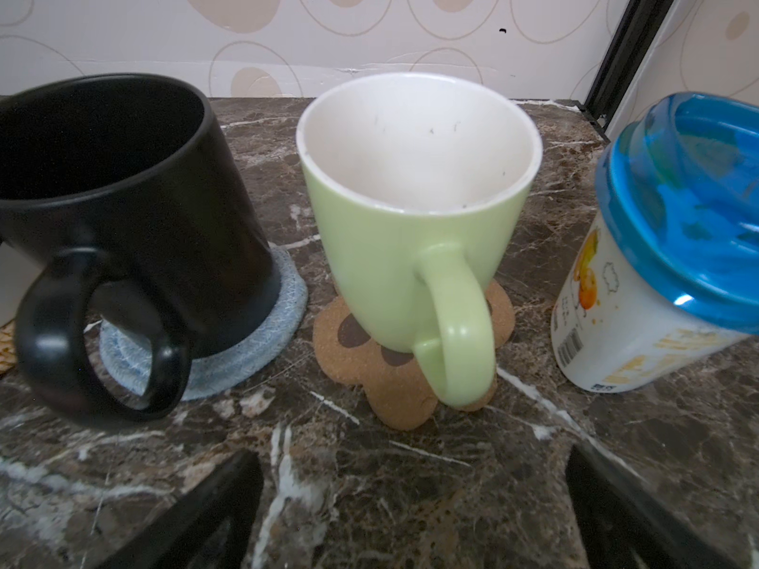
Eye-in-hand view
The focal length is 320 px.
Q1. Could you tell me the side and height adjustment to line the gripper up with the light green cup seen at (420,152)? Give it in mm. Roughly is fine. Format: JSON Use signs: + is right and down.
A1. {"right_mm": 4, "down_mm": -71}

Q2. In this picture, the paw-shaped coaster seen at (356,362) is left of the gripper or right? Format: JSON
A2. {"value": "left"}

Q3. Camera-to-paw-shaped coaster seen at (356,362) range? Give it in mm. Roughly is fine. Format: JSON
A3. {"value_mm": 169}

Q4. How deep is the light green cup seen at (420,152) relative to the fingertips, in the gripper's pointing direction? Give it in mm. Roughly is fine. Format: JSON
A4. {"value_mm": 94}

